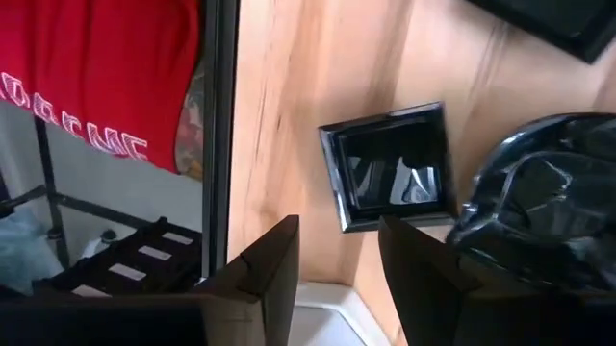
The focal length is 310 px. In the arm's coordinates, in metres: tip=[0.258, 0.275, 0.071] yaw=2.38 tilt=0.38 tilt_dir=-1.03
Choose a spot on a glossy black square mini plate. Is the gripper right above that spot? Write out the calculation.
Glossy black square mini plate: at (386, 149)
Spot straight below the gripper: (379, 176)
Gap right in the image ≈ 0.003 m
Gap up in the image ≈ 0.015 m
Image right, in the arm's axes = (cos(yaw), sin(yaw)) = (cos(2.38), sin(2.38)) = (-0.724, 0.690)
Image up, in the arm's axes = (-sin(yaw), cos(yaw)) = (-0.690, -0.724)
Move = gap right × image right + gap up × image up = 0.003 × (-0.724, 0.690) + 0.015 × (-0.690, -0.724) = (-0.013, -0.009) m
Goal = tip + move = (0.258, 0.275) + (-0.013, -0.009) = (0.245, 0.266) m
Distance to move = √((-0.013)² + (-0.009)²) = 0.016 m
Lined up (within 0.02 m)? 0.016 < 0.02, so yes
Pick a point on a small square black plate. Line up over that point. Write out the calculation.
Small square black plate: at (574, 23)
Spot straight below the gripper: (379, 176)
Gap right in the image ≈ 0.076 m
Gap up in the image ≈ 0.074 m
Image right, in the arm's axes = (cos(yaw), sin(yaw)) = (cos(2.38), sin(2.38)) = (-0.724, 0.690)
Image up, in the arm's axes = (-sin(yaw), cos(yaw)) = (-0.690, -0.724)
Move = gap right × image right + gap up × image up = 0.076 × (-0.724, 0.690) + 0.074 × (-0.690, -0.724) = (-0.106, -0.001) m
Goal = tip + move = (0.258, 0.275) + (-0.106, -0.001) = (0.152, 0.274) m
Distance to move = √((-0.106)² + (-0.001)²) = 0.106 m
Lined up already (within 0.02 m)? 0.106 ≥ 0.02, so no
